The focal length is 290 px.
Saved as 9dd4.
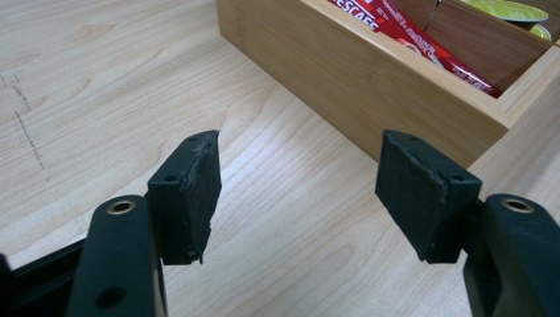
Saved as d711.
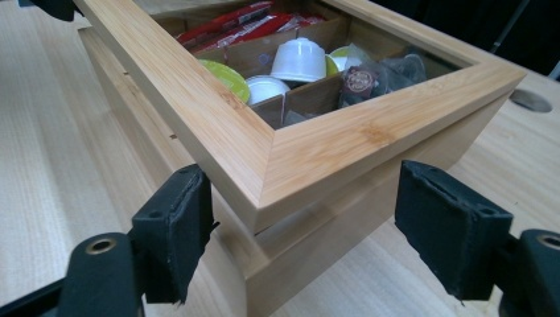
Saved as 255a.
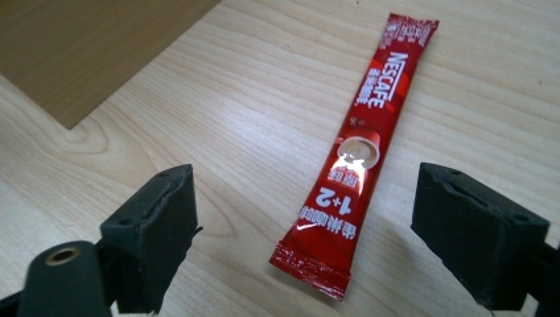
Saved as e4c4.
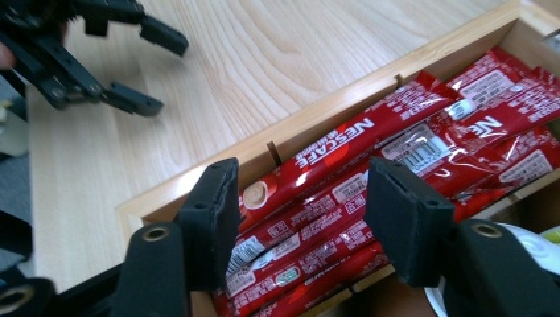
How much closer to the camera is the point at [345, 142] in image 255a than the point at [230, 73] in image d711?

0.078 m

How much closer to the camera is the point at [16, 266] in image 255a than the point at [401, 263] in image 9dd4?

0.050 m

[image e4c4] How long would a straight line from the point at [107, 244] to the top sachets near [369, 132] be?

0.199 m

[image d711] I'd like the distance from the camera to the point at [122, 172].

0.216 m

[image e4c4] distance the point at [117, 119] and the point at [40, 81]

0.071 m

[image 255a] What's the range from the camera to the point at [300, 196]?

0.120 m

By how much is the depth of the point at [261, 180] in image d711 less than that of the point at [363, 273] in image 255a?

0.028 m

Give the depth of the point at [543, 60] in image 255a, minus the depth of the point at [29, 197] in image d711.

-0.045 m

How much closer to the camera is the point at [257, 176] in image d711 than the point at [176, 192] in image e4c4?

0.056 m

